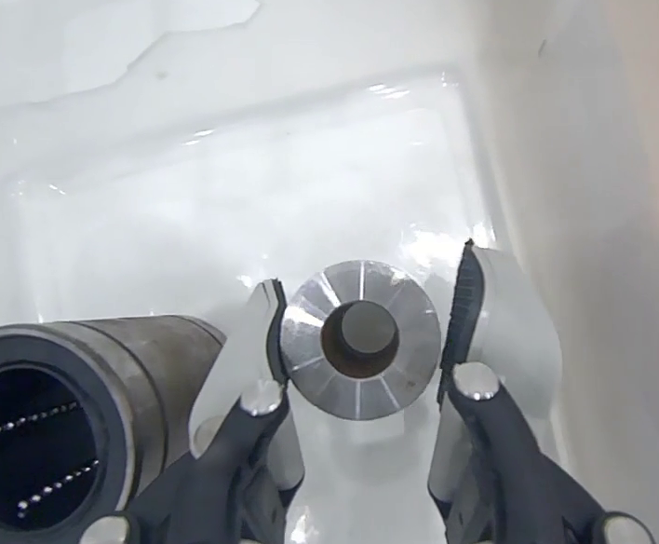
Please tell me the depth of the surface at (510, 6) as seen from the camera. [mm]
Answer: 106 millimeters
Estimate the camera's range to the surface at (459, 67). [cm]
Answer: 14.8 centimeters
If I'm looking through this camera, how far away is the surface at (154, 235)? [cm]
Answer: 16.8 centimeters
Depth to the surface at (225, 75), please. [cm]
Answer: 14.2 centimeters
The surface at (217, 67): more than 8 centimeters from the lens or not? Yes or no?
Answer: yes
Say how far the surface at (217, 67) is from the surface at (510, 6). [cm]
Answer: 8.4 centimeters
